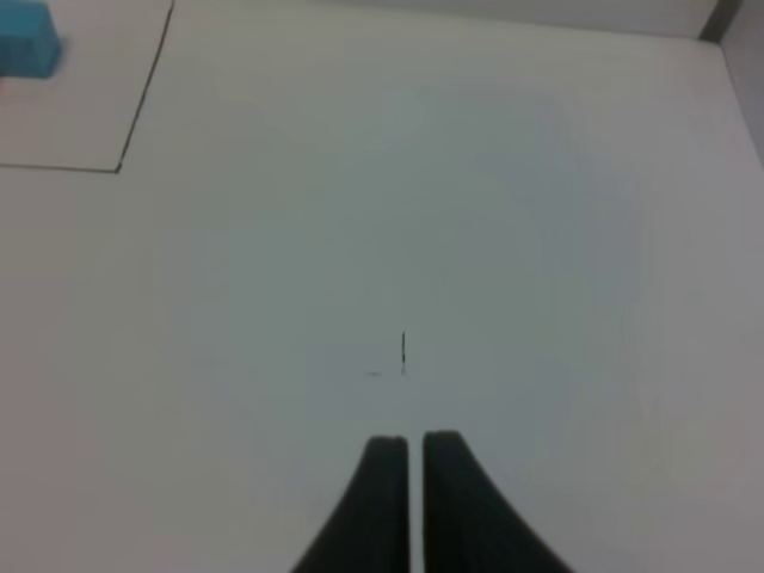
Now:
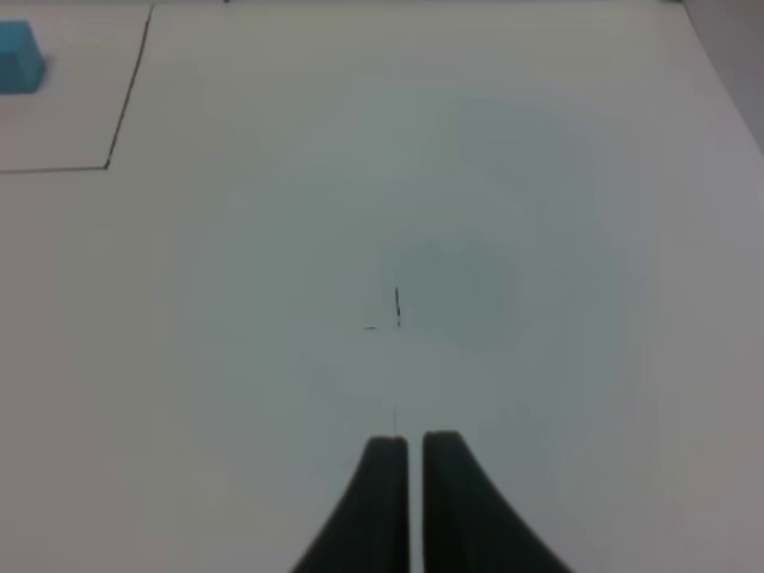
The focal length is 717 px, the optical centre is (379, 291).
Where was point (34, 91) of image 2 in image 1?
[47, 76]
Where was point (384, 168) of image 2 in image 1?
[401, 199]
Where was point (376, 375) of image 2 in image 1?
[376, 426]
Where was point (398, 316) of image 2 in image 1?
[402, 364]
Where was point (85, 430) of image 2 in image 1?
[79, 460]
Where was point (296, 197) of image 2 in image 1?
[309, 222]
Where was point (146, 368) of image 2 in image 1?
[145, 397]
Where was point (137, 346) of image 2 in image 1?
[138, 373]
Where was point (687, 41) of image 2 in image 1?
[719, 85]
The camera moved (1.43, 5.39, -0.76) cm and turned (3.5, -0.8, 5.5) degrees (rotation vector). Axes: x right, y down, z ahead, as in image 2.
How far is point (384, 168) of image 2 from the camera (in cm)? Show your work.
In image 1: (401, 199)
Lens distortion: small
With the camera's turn undone = (401, 199) rotated by (-3.5, 0.8, -5.5) degrees = (404, 241)
Shift in y = 241 - 168 = 73 px
Pixels from centre = 241 - 291 = -50 px
Depth = (focal length × move down - pixels from centre × move ahead) / shift = (717 × 5.39 - (-50) × (-0.76)) / 73 = (3864.63 - 38) / 73 = 3826.63 / 73 = 52.4 cm
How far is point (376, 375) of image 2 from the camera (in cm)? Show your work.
In image 1: (376, 426)
Lens distortion: small
With the camera's turn undone = (376, 426) rotated by (-3.5, 0.8, -5.5) degrees = (401, 471)
Shift in y = 471 - 375 = 96 px
Pixels from centre = 471 - 291 = 180 px
Depth = (focal length × move down - pixels from centre × move ahead) / shift = (717 × 5.39 - 180 × (-0.76)) / 96 = (3864.63 - (-136.8)) / 96 = 4001.43 / 96 = 41.7 cm
